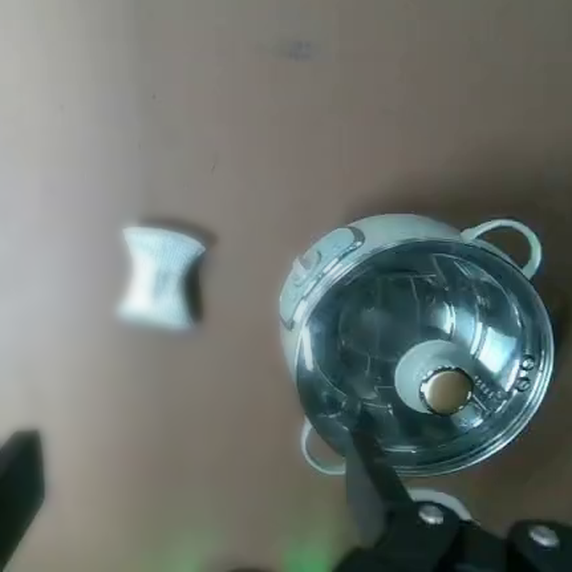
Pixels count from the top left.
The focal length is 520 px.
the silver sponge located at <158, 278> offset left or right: Left 7.1cm
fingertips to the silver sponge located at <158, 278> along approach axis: 42.9cm
